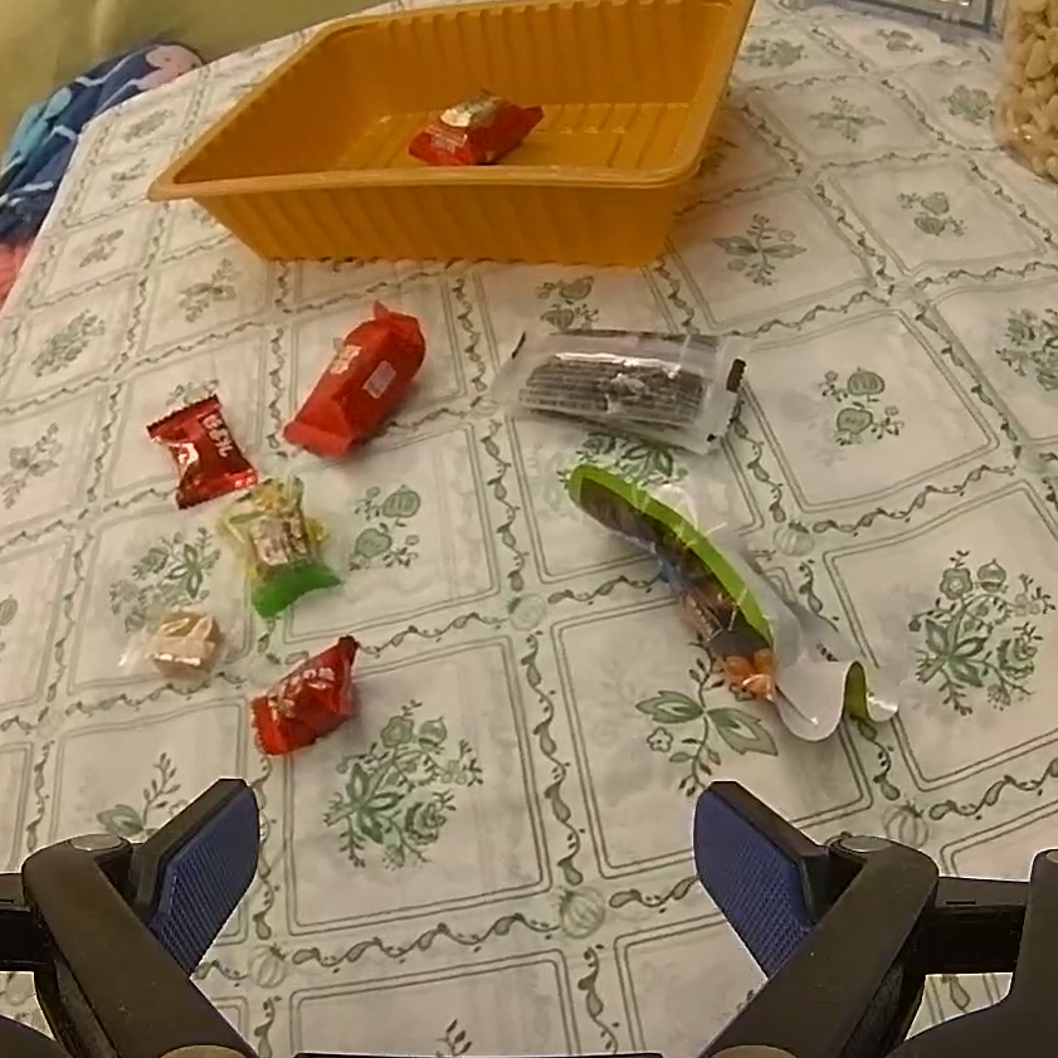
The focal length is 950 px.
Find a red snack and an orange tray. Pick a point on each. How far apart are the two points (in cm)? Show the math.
Red snack: pixel (370, 374), depth ≈ 35.1 cm
Orange tray: pixel (342, 130), depth ≈ 52.7 cm
Difference in the image plane ≈ 19.9 cm
Depth difference = 52.7 − 35.1 = 17.6 cm
Distance = √(difference in the image plane² + depth difference²) = √(19.9² + 17.6²) = 26.6 cm
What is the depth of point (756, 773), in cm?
24.3
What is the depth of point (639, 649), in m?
0.28
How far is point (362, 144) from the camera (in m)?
0.53
